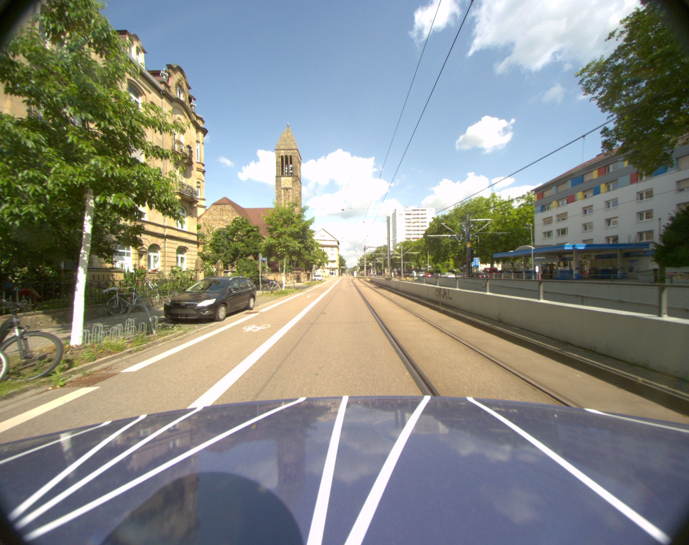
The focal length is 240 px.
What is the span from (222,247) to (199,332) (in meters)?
47.0

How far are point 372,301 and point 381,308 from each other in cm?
262

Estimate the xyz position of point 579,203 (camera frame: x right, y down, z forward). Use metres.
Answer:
(40.92, -12.57, 42.37)

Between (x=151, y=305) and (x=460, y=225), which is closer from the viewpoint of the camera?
(x=151, y=305)

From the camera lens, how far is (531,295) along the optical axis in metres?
15.8

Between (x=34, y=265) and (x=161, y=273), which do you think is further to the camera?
(x=161, y=273)

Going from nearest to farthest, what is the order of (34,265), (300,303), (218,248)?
(34,265), (300,303), (218,248)

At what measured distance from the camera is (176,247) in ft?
67.2

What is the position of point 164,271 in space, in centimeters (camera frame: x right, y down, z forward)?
(-1443, -29, 1929)

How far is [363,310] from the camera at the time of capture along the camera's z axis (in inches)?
427

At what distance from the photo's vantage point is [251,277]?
76.6 feet

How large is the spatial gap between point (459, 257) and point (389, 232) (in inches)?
2191

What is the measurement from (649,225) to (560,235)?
44.6 ft

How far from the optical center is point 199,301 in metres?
8.01

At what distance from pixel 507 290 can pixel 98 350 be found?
21.7 meters

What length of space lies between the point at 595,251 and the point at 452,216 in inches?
1162

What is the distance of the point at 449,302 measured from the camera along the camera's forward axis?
967cm

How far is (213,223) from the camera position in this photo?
5787cm

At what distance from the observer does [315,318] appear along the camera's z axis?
935cm

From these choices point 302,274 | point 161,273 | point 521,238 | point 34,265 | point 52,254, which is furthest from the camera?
point 521,238

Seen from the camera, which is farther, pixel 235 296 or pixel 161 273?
pixel 161 273

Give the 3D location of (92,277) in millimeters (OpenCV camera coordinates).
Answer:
(-12627, 137, 12037)

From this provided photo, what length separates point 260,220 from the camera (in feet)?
217
